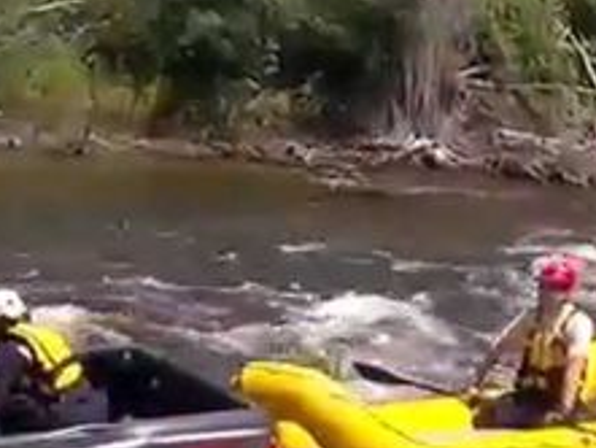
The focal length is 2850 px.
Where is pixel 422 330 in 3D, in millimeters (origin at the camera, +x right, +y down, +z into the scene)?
(932, 801, 21429)

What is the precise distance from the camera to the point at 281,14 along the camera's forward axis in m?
32.3

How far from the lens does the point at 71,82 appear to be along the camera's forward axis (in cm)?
3223

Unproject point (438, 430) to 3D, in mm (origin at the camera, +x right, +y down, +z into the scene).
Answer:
(795, 1170, 16158)

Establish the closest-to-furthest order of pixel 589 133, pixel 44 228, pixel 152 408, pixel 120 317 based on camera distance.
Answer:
pixel 152 408 < pixel 120 317 < pixel 44 228 < pixel 589 133

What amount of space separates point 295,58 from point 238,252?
846cm

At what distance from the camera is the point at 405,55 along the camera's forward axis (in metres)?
32.3

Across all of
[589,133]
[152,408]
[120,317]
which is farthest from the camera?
[589,133]

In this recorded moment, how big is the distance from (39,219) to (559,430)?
1077cm

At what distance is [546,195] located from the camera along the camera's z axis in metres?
29.7

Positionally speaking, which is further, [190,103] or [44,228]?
[190,103]

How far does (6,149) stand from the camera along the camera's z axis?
30527mm

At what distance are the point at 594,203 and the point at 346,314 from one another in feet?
25.9

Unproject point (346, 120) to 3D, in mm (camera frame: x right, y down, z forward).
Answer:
(555, -1189, 32711)

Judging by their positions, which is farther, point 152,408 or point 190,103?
point 190,103

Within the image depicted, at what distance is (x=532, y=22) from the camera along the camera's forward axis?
33230 millimetres

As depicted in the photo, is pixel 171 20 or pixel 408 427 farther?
pixel 171 20

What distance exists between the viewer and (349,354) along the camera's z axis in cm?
2028

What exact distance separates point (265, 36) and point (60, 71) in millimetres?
2360

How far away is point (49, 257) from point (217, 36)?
8.45 meters

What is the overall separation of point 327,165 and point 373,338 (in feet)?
32.8

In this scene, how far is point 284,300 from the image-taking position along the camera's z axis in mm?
22411

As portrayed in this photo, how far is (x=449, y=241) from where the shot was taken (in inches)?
1023
